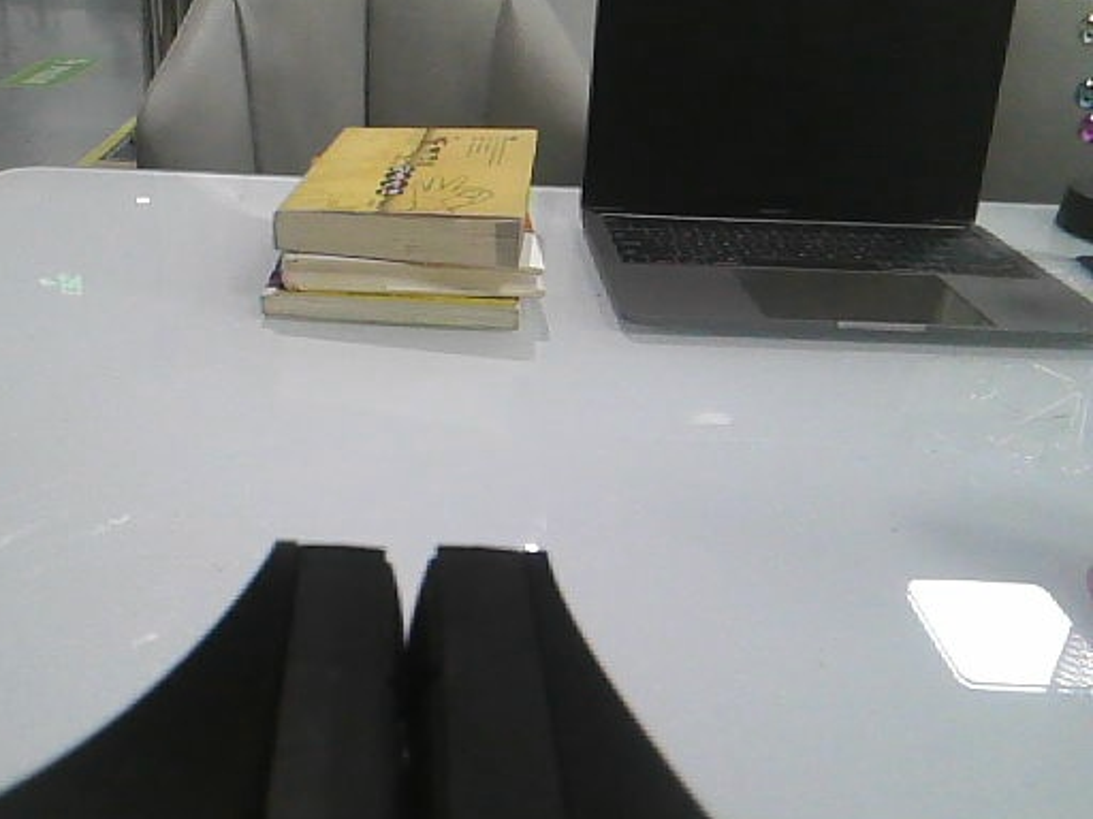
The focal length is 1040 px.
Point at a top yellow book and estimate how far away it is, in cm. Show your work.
Position in the image: (393, 193)
Edges: (299, 185), (527, 198)
Span in the image = √((527 − 299)² + (198 − 185)²) = 228 px
True span ≈ 14.4 cm
Depth = focal length × true span / span in the image = 1040 × 14.4 / 228 = 65.7 cm
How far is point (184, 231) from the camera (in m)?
0.764
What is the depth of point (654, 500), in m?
0.461
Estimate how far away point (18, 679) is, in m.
0.351
